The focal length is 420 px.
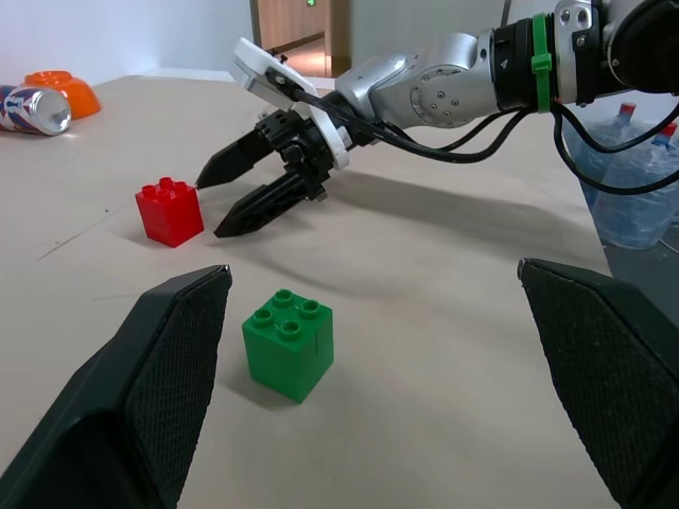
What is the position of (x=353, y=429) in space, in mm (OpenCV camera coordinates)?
(6, 77, 185)

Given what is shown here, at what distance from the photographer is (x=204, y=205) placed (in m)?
0.358

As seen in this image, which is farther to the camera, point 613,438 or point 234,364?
point 234,364

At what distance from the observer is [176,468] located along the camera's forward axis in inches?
2.77

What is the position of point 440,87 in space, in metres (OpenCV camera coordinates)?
(0.069, -0.117, 0.288)

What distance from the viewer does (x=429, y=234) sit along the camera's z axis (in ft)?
1.048

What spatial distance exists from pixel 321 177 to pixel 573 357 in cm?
24.9

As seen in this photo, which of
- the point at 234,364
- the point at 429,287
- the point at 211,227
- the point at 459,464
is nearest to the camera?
the point at 459,464

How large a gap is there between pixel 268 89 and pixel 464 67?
5.24 inches

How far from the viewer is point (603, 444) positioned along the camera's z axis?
71mm

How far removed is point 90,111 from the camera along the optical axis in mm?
596

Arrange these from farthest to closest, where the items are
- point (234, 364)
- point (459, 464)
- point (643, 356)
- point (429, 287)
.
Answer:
point (429, 287)
point (234, 364)
point (459, 464)
point (643, 356)

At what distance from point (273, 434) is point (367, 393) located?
47 mm

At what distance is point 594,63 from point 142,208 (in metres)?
0.313

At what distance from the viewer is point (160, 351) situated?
0.065 m

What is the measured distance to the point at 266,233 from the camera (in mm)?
322

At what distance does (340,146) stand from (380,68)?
0.229 ft

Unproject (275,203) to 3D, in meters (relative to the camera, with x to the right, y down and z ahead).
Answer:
(-0.047, -0.039, 0.308)

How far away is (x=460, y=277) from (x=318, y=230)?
113 millimetres

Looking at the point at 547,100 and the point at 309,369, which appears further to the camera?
the point at 547,100

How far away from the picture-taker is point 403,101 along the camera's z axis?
1.000 feet

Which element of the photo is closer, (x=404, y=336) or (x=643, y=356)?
(x=643, y=356)

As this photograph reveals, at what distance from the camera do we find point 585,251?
0.961 ft
